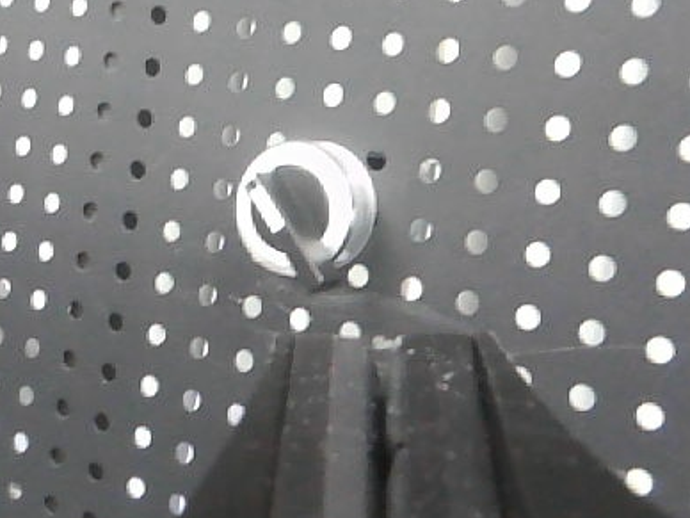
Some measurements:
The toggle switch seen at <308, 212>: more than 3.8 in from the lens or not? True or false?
true

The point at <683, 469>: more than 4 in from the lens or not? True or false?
true

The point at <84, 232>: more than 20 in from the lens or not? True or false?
false

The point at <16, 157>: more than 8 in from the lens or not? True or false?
true

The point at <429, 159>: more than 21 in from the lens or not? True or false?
false

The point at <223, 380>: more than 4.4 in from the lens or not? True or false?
true

